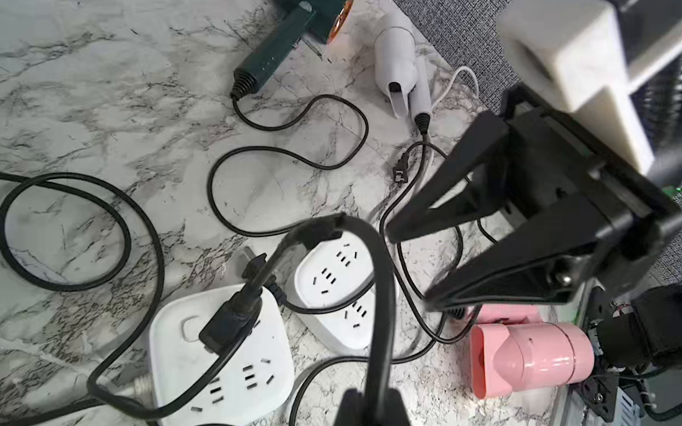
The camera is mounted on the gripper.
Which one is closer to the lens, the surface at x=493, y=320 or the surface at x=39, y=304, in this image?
The surface at x=39, y=304
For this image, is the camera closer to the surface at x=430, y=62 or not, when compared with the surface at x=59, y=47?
Nope
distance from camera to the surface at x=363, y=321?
34.8 centimetres
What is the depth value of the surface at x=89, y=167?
32.7 centimetres
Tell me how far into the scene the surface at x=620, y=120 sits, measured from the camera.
12.5 centimetres
